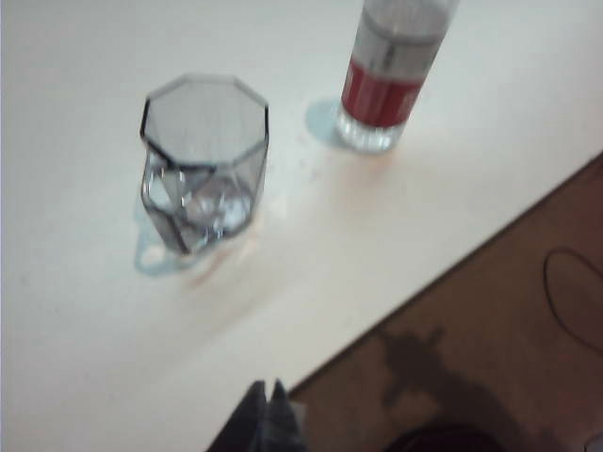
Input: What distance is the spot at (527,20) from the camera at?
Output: 56.5 centimeters.
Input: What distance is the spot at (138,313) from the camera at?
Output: 30.1 centimeters.
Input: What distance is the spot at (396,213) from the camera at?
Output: 37.2 centimeters.
